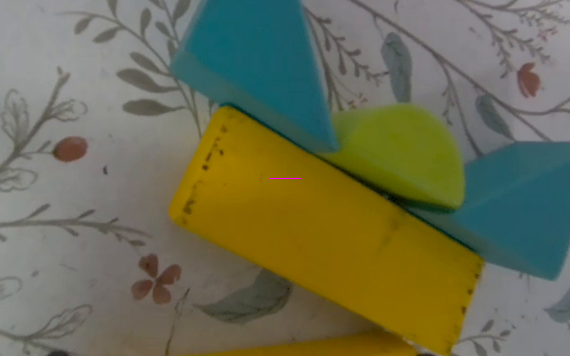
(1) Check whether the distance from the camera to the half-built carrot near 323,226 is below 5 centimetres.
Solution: No
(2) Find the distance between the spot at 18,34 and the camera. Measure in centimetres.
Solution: 9.5 centimetres
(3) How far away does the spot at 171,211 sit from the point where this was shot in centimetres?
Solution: 10.5 centimetres
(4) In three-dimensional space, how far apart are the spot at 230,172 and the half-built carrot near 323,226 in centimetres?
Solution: 2.9 centimetres
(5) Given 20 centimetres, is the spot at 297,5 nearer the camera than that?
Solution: Yes
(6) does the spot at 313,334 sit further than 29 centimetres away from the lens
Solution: No
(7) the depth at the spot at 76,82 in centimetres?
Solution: 10.1 centimetres
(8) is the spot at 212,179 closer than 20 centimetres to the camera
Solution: Yes
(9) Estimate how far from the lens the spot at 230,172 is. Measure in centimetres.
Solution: 10.4 centimetres
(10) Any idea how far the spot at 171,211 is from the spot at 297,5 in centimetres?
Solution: 5.5 centimetres
